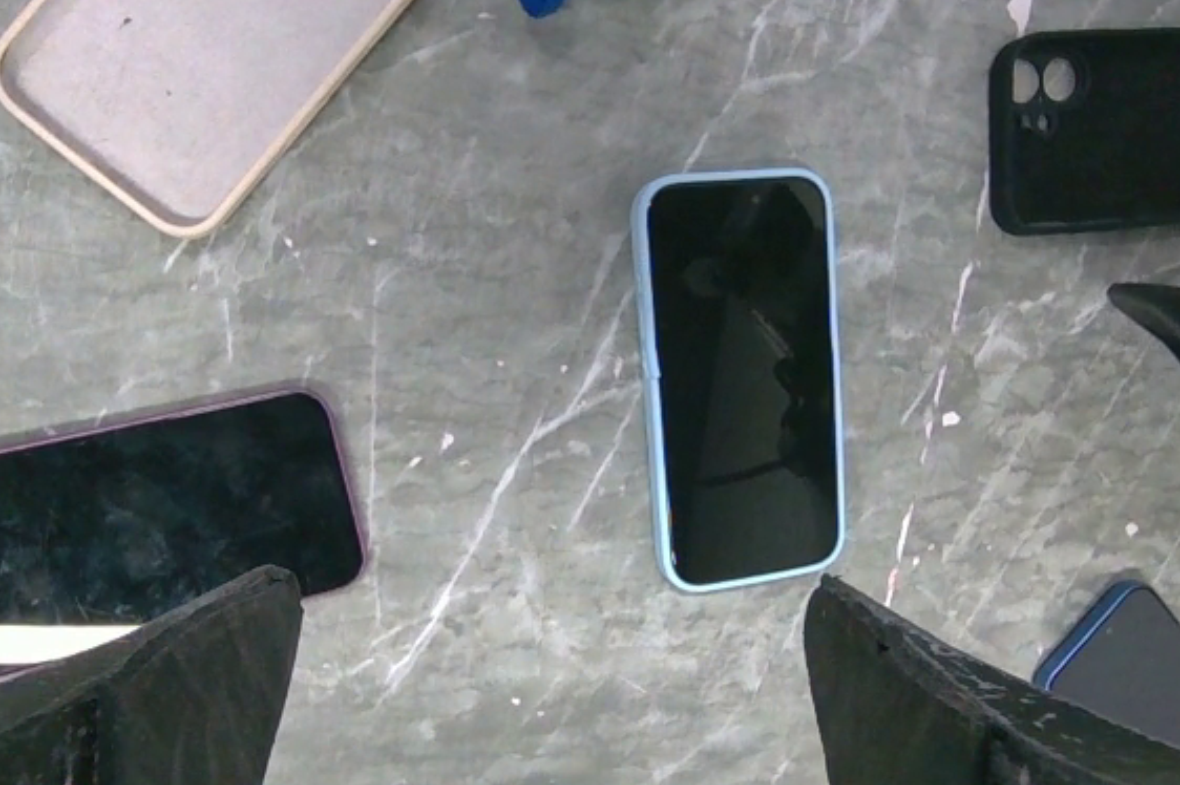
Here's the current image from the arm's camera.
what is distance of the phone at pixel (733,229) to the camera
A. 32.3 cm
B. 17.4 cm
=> A. 32.3 cm
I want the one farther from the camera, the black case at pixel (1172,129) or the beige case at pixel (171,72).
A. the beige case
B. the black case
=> B. the black case
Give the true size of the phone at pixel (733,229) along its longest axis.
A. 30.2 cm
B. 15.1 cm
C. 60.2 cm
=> B. 15.1 cm
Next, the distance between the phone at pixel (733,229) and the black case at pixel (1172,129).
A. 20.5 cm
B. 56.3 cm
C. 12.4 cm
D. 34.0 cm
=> A. 20.5 cm
